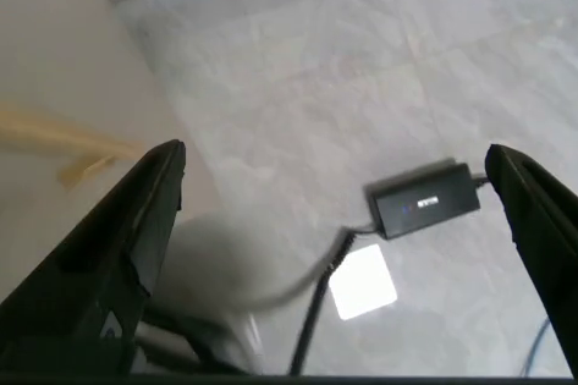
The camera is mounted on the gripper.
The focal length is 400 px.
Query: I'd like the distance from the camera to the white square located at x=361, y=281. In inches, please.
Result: 31.2 in
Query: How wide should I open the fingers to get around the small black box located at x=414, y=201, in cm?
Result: 10.9 cm
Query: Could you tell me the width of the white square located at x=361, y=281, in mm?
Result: 116 mm
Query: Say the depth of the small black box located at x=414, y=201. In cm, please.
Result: 77.9 cm
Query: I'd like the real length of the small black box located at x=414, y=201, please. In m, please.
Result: 0.212 m
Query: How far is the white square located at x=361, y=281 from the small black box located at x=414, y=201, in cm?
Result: 19.1 cm
